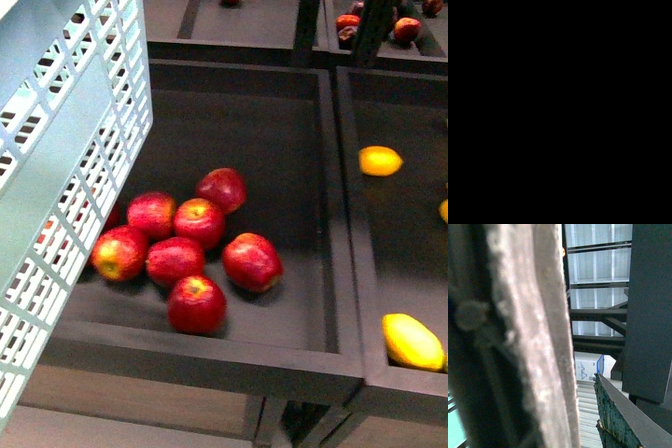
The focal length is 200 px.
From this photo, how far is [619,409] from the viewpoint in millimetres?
77

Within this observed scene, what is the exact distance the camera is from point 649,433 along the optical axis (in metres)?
0.065

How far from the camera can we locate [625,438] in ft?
0.244

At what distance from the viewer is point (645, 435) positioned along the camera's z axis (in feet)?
0.214

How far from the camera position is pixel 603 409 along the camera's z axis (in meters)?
0.091

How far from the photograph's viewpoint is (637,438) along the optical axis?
67 millimetres

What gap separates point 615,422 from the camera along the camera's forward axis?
0.081 meters
